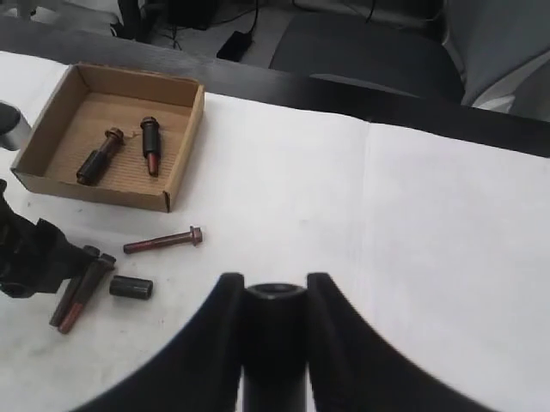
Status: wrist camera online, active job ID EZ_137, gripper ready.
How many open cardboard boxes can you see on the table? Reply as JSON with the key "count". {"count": 1}
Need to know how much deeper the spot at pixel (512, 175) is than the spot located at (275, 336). Approximately 0.400m.
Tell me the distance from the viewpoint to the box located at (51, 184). Approximately 0.418m.
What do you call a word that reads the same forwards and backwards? A word that reads the same both ways is called a palindrome.
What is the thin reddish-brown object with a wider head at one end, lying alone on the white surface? It is a bolt.
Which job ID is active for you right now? EZ_137
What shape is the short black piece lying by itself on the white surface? It is a short cylinder.
